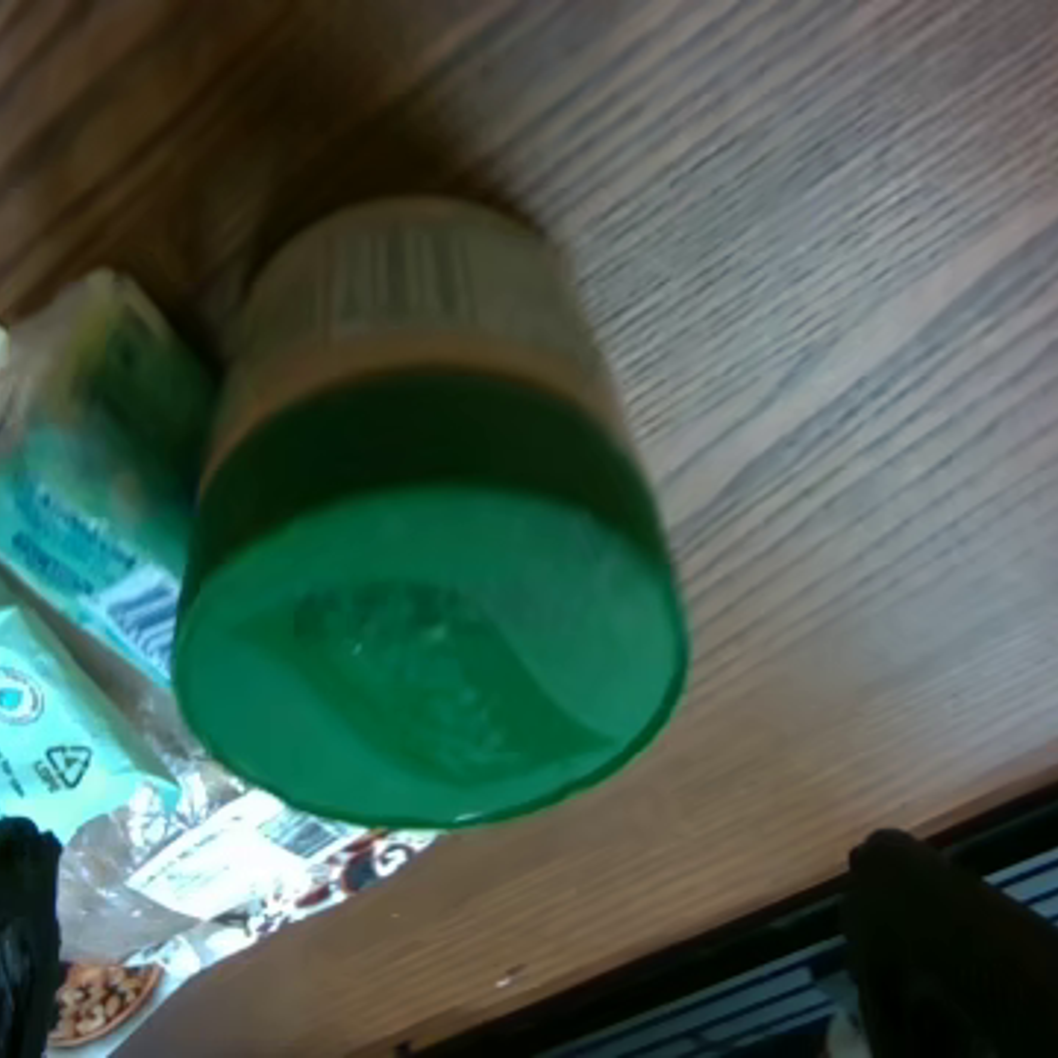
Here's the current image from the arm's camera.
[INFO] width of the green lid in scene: 5.8 centimetres
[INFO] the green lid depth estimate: 11.8 centimetres
